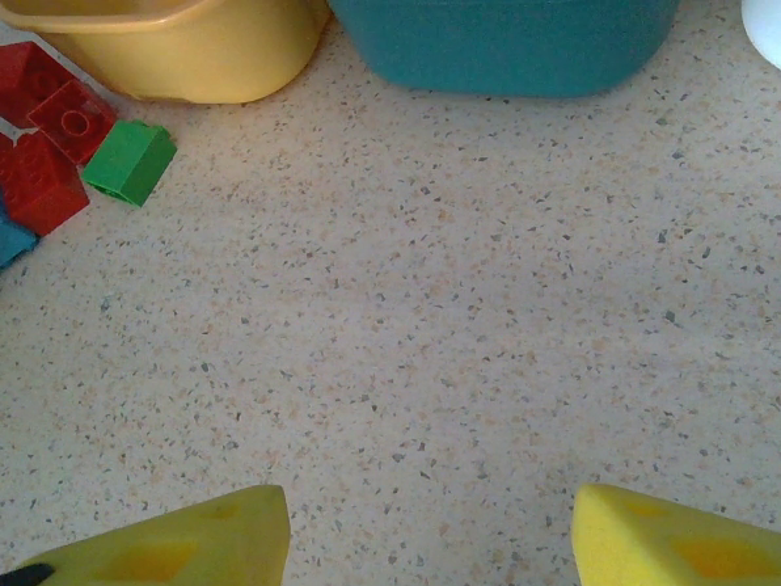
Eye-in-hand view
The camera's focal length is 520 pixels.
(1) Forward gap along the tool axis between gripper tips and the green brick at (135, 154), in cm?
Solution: 20.0 cm
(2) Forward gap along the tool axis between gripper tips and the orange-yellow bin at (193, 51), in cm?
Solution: 18.4 cm
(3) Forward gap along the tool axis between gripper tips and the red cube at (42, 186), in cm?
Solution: 20.0 cm
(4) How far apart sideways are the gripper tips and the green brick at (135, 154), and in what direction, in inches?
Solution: Left by 5.8 in
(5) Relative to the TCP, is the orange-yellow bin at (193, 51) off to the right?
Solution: No
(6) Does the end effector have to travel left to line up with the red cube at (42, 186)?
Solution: Yes
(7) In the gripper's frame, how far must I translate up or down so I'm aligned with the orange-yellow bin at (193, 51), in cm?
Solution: Up by 7.9 cm
